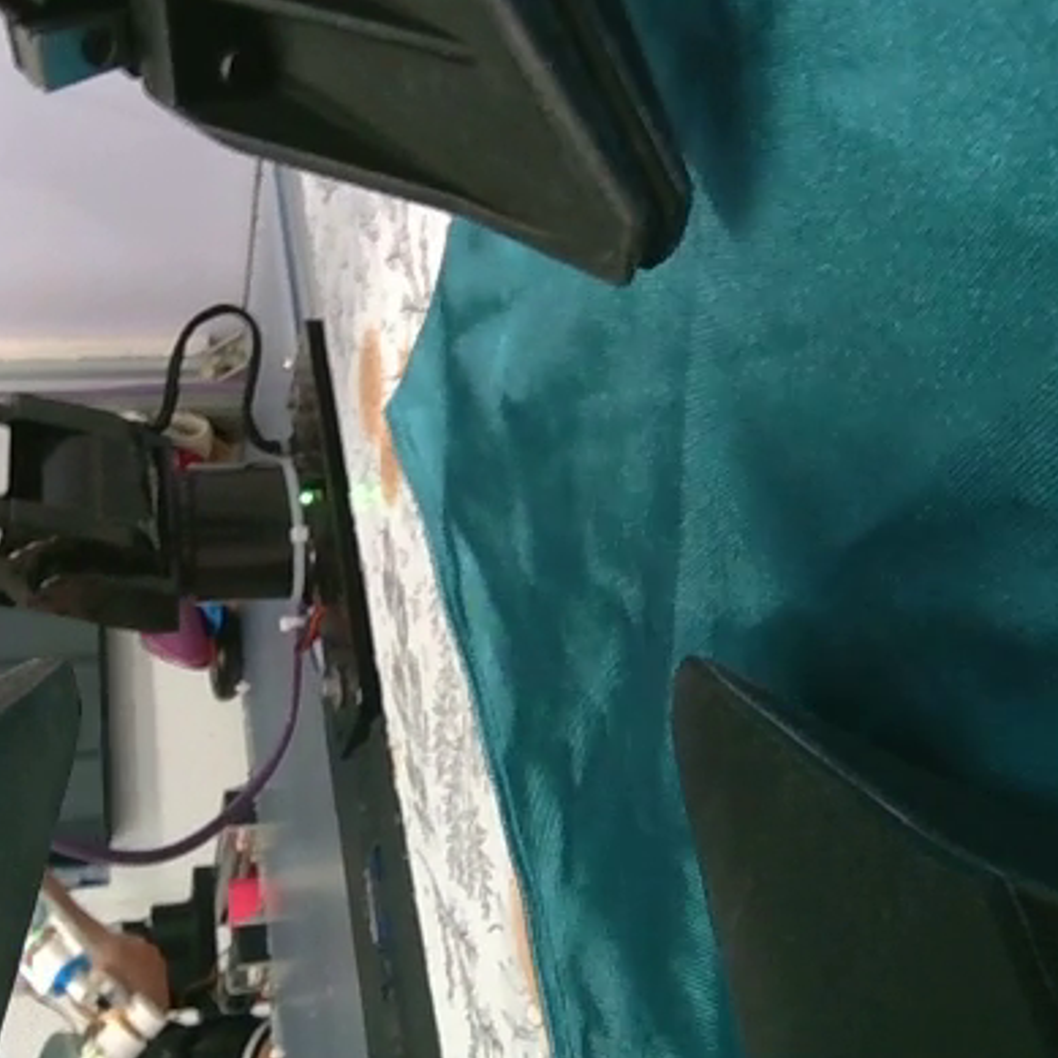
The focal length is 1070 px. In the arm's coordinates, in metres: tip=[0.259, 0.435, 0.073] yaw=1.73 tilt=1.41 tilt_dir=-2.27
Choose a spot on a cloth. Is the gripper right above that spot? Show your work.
Cloth: at (898, 455)
Spot straight below the gripper: (715, 667)
Offset right in the image ~ 0.041 m
Offset up in the image ~ 0.030 m
Image right, in the arm's axes = (cos(yaw), sin(yaw)) = (cos(1.73), sin(1.73)) = (-0.159, 0.987)
Image up, in the arm's axes = (-sin(yaw), cos(yaw)) = (-0.987, -0.159)
Move = offset right * image right + offset up * image up = 0.041 * (-0.159, 0.987) + 0.030 * (-0.987, -0.159) = (-0.036, 0.036) m
New position = tip + move = (0.259, 0.435) + (-0.036, 0.036) = (0.223, 0.471) m
Distance to move = sqrt((-0.036)**2 + 0.036**2) = 0.051 m
Lined up (within 0.02 m)? 0.051 >= 0.02, so no
